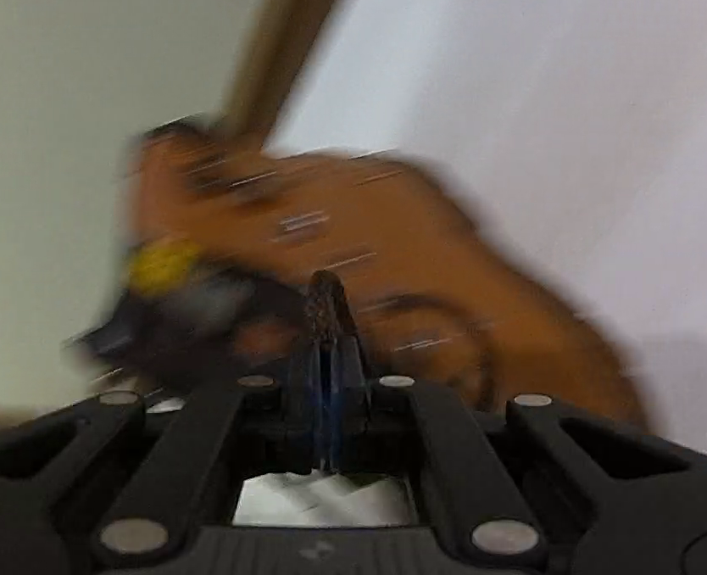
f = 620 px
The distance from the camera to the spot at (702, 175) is 247 millimetres.
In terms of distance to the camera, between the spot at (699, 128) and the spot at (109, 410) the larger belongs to the spot at (699, 128).
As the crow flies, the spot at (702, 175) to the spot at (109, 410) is 258 millimetres.
